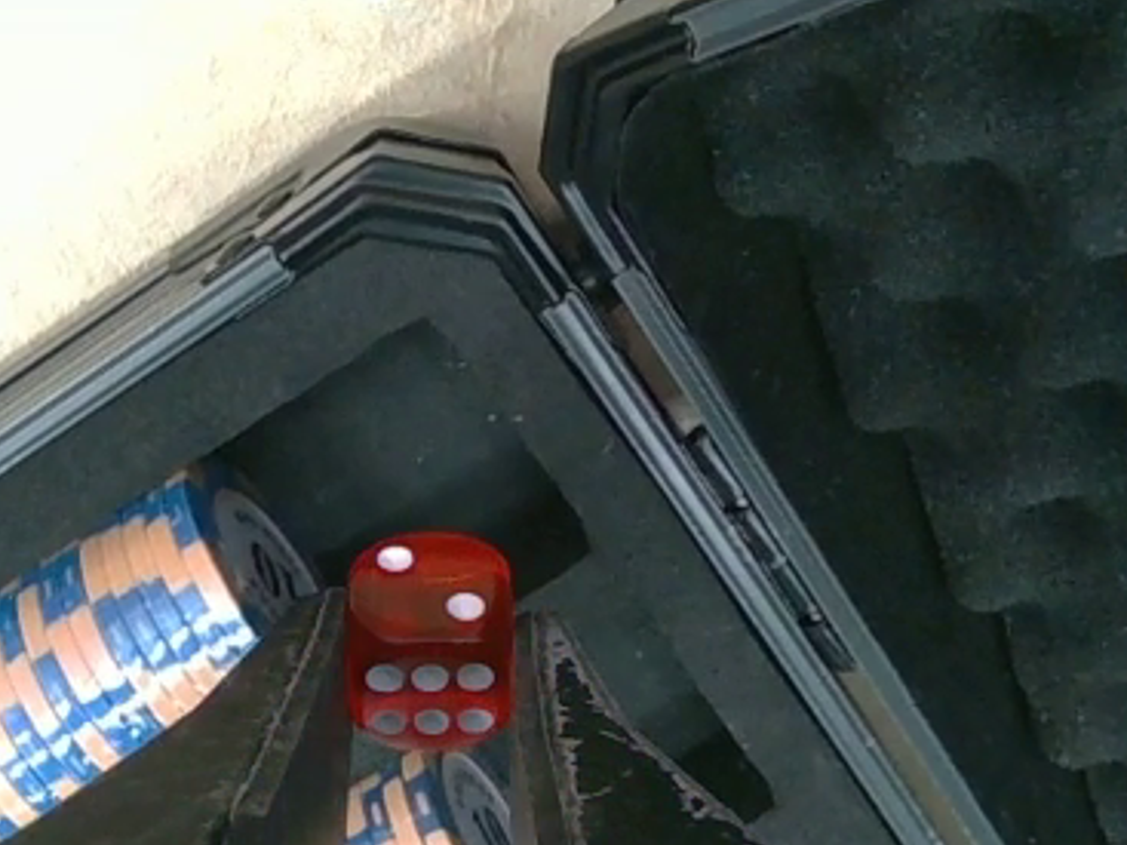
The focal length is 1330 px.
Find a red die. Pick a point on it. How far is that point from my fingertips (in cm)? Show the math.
Where the fingertips would meet: at (436, 629), depth ≈ 14.8 cm
Red die: at (425, 656), depth ≈ 13.9 cm
Forward = object depth − fingertip depth = 13.9 − 14.8 = -0.9 cm
Right of the fingertips ≈ -0.1 cm
Down from the fingertips ≈ 0.1 cm
Straight-line distance = √(forward² + right² + down²) = √((-0.9)² + (-0.1)² + 0.1²) = 0.9 cm
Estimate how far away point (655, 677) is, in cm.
20.4
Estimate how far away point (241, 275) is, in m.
0.156
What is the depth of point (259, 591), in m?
0.163
